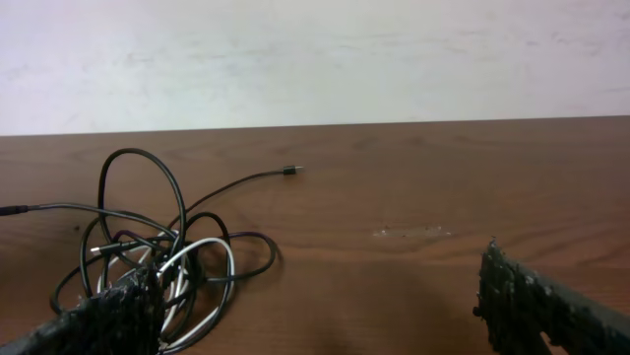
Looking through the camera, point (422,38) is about 52.1 cm away.
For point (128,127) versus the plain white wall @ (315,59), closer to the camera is the plain white wall @ (315,59).
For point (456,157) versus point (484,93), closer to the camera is point (456,157).
